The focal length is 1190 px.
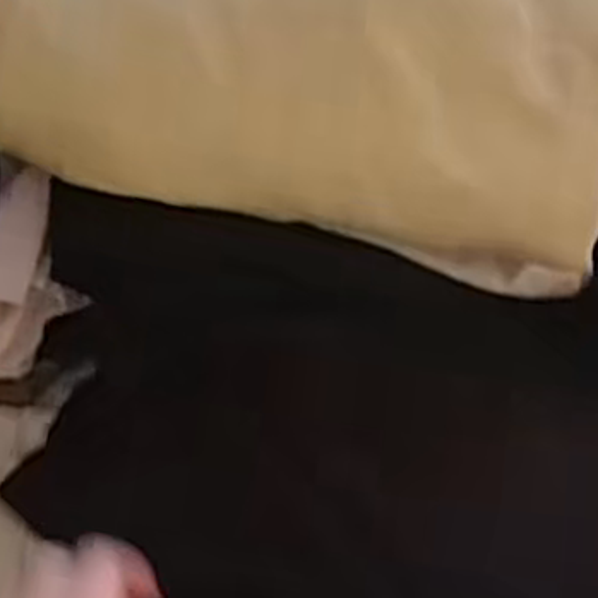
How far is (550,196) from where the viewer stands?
0.524 m

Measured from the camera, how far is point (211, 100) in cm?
52.2

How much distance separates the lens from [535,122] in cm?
52.1

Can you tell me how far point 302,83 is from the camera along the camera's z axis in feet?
1.696

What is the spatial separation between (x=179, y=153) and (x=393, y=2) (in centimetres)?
11.5

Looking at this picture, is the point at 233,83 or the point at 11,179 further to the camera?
the point at 11,179

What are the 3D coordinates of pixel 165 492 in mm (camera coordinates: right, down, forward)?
(-61, 89, 560)

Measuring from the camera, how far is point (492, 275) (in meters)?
0.565

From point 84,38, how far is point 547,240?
0.734 feet

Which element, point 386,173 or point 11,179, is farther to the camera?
point 11,179

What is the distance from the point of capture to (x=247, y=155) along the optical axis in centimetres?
52.1

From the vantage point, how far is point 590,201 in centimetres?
52.5

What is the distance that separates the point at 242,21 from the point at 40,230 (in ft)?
0.482

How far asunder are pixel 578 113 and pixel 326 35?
4.60 inches

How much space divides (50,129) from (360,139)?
138 mm

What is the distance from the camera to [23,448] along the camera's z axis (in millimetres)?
604

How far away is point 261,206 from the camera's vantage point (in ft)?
1.733

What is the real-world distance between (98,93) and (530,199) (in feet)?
0.643

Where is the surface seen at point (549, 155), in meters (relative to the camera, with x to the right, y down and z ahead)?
(0.111, -0.064, 0.522)

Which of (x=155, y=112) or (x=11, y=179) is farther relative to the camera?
(x=11, y=179)

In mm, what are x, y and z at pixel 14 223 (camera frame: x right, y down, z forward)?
(-135, -36, 578)
